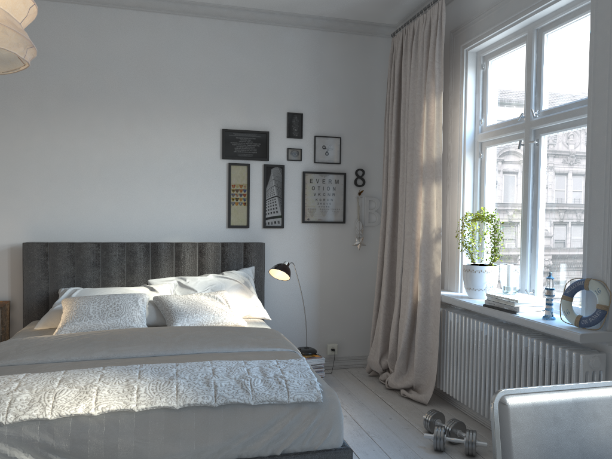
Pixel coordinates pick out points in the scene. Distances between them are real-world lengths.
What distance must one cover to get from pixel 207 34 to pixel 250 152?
94cm

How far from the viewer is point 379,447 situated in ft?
9.42

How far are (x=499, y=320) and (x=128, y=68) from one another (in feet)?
10.2

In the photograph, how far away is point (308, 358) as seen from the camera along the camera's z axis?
12.5 ft

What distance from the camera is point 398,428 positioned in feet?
10.3

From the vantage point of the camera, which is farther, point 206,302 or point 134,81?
point 134,81

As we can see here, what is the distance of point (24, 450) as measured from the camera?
180 centimetres

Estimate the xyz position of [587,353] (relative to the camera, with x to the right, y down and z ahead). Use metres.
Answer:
(1.24, 0.51, 2.34)

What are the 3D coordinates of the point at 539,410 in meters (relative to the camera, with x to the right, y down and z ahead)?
(0.60, 0.44, 1.37)

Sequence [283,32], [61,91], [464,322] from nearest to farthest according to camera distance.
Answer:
[464,322], [61,91], [283,32]

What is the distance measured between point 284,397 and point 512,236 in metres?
1.89

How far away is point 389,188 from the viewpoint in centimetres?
397

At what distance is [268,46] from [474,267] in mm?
2330

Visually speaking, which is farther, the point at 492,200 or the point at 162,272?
the point at 162,272

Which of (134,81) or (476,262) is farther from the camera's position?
(134,81)

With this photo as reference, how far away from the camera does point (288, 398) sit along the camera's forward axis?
80.5 inches

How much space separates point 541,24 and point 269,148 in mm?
2085

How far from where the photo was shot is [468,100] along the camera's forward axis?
11.5 ft

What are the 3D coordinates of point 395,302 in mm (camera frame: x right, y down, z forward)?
(651, 455, 3837)

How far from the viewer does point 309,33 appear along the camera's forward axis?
4239 millimetres

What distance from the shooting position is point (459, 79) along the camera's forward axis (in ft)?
11.6

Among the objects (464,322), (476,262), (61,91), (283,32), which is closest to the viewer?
(464,322)

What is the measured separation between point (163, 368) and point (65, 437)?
1.50 feet
